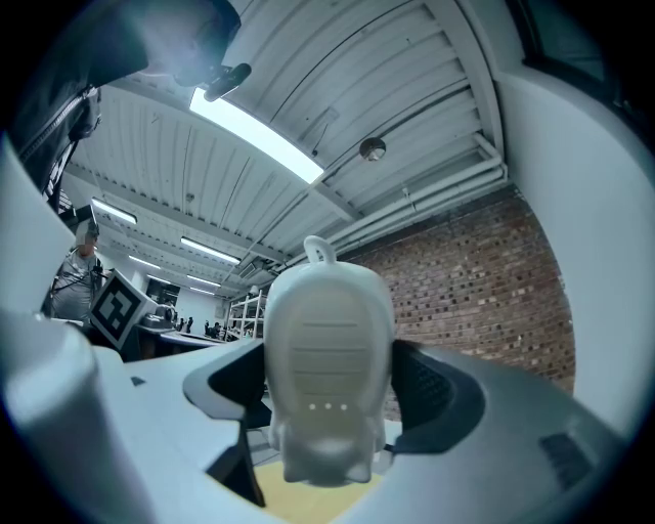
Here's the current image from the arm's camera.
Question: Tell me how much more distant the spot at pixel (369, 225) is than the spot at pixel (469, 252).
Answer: 60 centimetres

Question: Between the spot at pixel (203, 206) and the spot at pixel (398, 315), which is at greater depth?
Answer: the spot at pixel (203, 206)

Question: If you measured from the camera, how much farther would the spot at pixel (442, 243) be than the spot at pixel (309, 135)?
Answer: 23 centimetres

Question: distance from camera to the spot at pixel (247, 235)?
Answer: 263 centimetres

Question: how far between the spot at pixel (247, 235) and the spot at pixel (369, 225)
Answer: 218 centimetres

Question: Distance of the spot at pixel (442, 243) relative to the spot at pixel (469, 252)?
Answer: 28 centimetres

